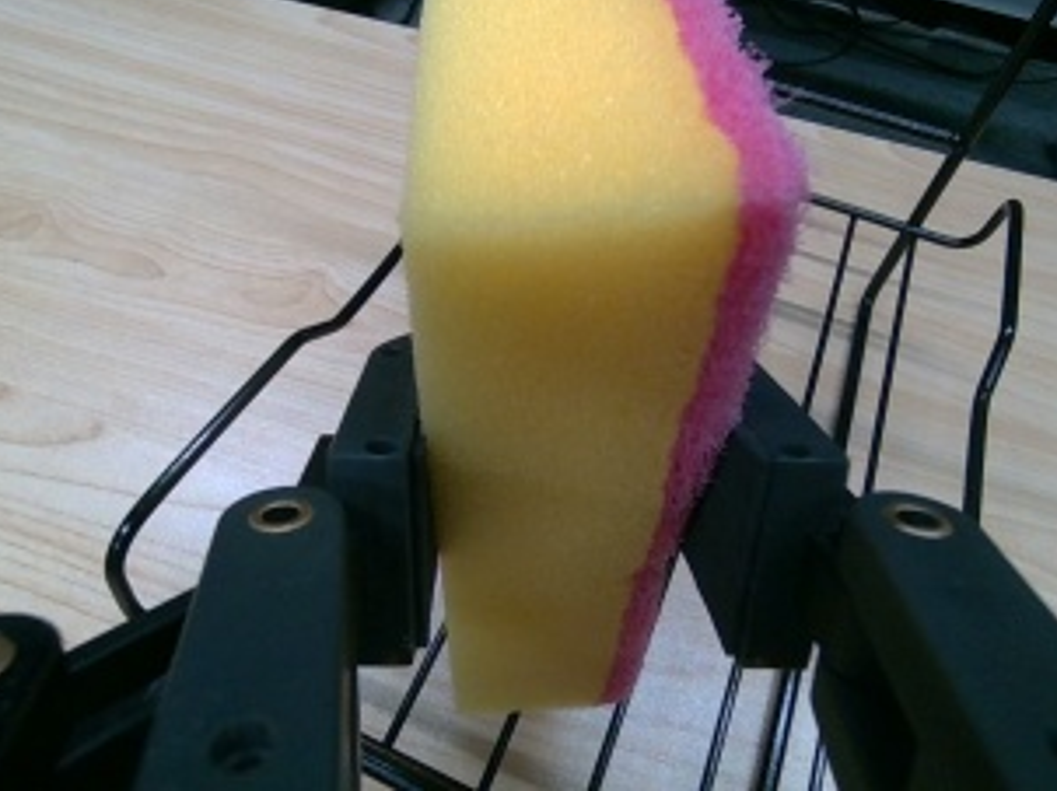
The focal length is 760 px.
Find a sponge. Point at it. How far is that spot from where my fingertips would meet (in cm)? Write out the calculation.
Where the fingertips would meet: at (552, 415), depth ≈ 11.2 cm
Sponge: at (603, 173), depth ≈ 4.8 cm
Ahead = object depth - fingertip depth = 4.8 - 11.2 = -6.4 cm
Right of the fingertips ≈ -0.2 cm
Down from the fingertips ≈ -1.9 cm
Distance = sqrt(ahead^2 + right^2 + down^2) = sqrt((-6.4)^2 + (-0.2)^2 + (-1.9)^2) = 6.7 cm
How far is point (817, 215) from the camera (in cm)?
27.8
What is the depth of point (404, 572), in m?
0.075
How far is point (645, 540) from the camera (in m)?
0.079
